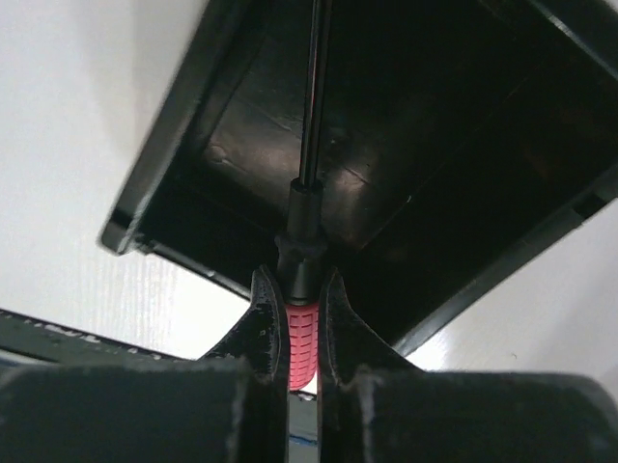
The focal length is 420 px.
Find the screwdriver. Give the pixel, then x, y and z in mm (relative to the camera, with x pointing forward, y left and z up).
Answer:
[301,227], at (120, 2, 1)

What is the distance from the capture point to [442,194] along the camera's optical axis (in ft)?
0.603

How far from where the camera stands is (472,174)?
0.170 metres

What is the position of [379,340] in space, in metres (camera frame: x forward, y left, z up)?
(0.086, -0.015, -0.023)

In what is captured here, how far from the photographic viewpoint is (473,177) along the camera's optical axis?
0.556ft

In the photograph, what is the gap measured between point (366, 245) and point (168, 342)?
0.166m

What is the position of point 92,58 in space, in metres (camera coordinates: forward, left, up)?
(0.187, 0.098, 0.078)

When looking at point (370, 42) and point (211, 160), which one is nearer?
point (370, 42)

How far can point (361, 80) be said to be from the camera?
17.8 centimetres

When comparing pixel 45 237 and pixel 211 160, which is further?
pixel 45 237

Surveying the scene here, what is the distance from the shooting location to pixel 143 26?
0.178 metres

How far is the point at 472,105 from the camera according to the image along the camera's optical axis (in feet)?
0.584

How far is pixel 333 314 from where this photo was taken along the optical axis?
0.331 ft

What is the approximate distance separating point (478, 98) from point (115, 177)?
183mm

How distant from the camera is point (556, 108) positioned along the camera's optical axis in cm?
14.3

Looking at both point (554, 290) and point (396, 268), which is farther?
point (554, 290)

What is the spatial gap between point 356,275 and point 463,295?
0.079m

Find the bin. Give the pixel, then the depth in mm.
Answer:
[438, 145], 189 mm

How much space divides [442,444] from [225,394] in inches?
0.67
